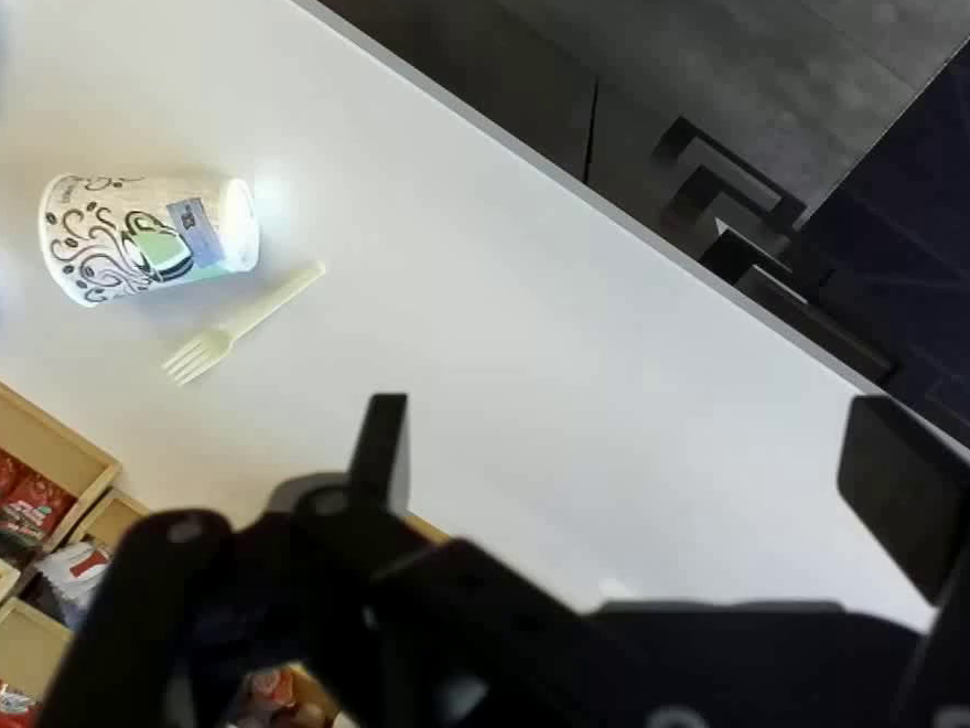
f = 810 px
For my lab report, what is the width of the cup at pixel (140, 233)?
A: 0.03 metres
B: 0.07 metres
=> B: 0.07 metres
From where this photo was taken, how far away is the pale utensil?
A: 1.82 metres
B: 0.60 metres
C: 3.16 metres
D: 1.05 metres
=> B: 0.60 metres
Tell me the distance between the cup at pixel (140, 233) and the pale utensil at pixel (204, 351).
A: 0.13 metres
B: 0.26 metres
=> A: 0.13 metres
